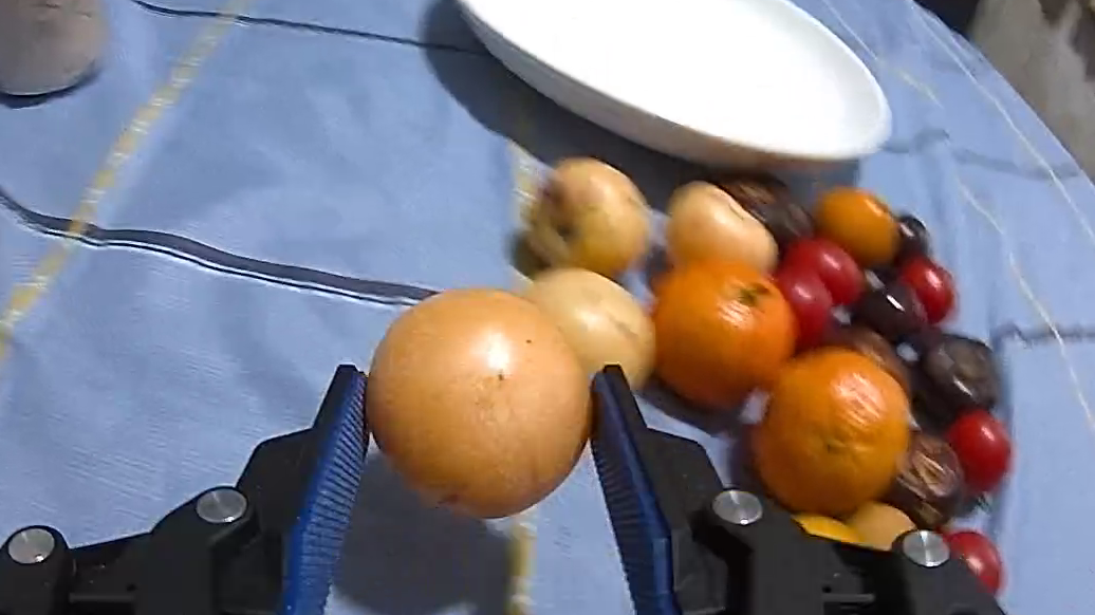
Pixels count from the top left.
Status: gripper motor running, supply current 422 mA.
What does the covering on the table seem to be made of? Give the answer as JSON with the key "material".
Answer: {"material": "fabric"}
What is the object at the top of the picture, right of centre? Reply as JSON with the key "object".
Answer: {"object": "white oval dish"}
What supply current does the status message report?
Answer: 422 mA
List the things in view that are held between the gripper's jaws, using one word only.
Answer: Fruit
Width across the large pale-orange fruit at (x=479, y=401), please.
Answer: 4 centimeters
